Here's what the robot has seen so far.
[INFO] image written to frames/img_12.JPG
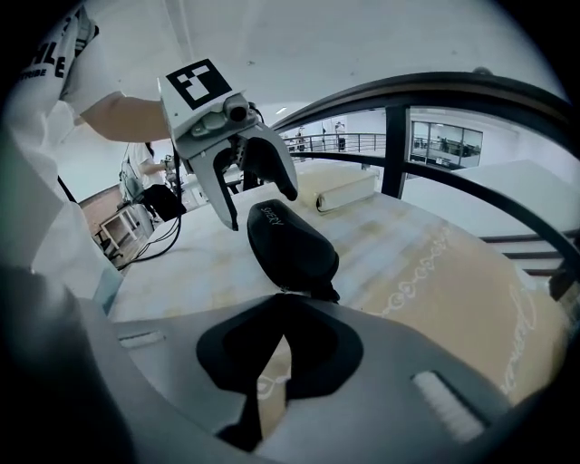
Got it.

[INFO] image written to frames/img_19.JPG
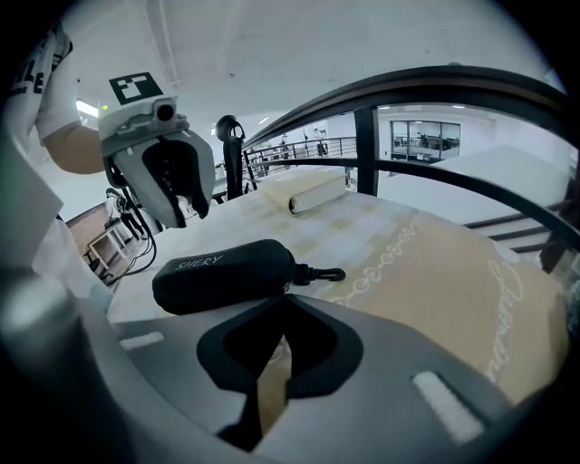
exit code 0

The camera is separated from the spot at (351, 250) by 0.16 meters.
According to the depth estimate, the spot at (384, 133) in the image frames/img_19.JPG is 4.10 meters from the camera.
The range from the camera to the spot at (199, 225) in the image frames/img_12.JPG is 0.30 meters.
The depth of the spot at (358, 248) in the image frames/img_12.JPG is 0.16 meters.
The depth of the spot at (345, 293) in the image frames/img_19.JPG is 0.11 meters.
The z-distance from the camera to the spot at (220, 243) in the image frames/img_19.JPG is 0.24 meters.
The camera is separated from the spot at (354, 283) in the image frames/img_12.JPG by 0.12 meters.
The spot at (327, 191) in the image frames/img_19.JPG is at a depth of 0.27 meters.
